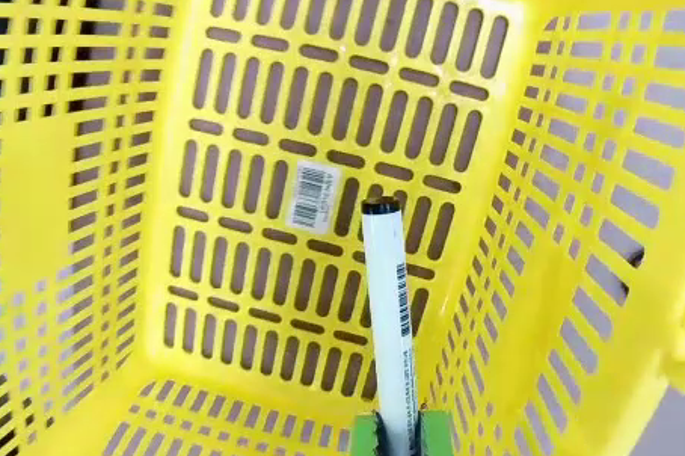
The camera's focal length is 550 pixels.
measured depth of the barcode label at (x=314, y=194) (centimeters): 30.4
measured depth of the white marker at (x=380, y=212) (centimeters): 12.3
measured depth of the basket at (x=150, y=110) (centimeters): 27.6
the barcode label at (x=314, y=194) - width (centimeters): 2.4
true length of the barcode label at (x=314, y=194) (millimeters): 38
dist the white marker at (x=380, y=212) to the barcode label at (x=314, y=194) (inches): 7.4
